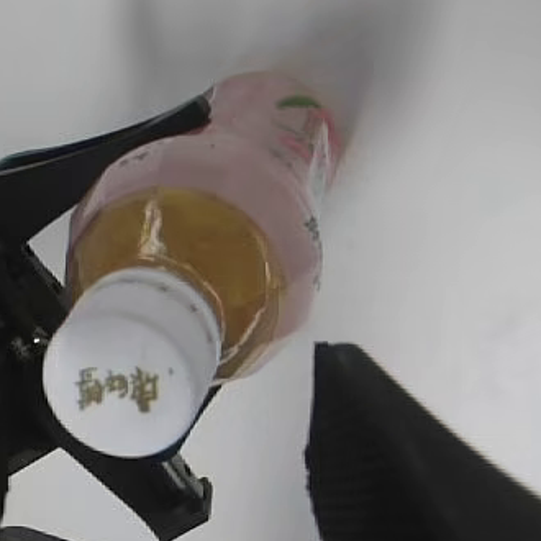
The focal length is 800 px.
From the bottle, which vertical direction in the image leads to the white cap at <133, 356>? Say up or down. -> down
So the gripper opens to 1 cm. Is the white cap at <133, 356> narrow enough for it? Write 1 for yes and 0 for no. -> 0
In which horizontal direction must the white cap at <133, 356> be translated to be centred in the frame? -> right
